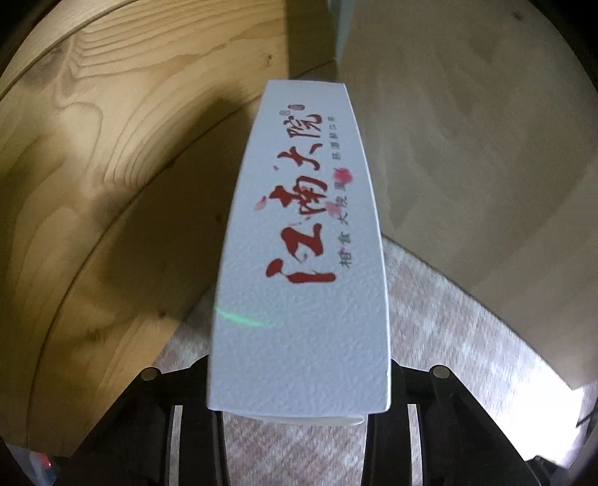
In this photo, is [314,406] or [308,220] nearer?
[314,406]

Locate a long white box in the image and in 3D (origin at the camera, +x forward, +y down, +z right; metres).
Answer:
(299, 254), at (0.063, 0.001, 0.001)

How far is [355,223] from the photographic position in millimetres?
68

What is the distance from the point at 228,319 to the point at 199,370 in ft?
0.111

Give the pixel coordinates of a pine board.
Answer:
(93,168)

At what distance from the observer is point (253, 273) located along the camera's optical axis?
61mm

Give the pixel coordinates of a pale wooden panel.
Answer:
(486, 150)

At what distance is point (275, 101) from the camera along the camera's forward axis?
0.097 meters

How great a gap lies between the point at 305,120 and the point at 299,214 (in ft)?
0.169

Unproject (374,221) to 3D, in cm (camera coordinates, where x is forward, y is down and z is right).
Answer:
(6.9, -0.9, 2.4)

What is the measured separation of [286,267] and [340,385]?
0.112 feet

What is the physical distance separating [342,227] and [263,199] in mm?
26

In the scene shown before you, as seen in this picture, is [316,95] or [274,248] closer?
[274,248]

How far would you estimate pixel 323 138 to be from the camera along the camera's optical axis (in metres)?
0.085

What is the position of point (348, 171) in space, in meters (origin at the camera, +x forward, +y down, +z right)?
(0.078, -0.028, 0.018)

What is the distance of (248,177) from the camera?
0.251 ft

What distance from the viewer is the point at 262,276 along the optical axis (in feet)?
0.200

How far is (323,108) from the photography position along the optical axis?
0.095 meters

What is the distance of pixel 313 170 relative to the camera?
77 millimetres
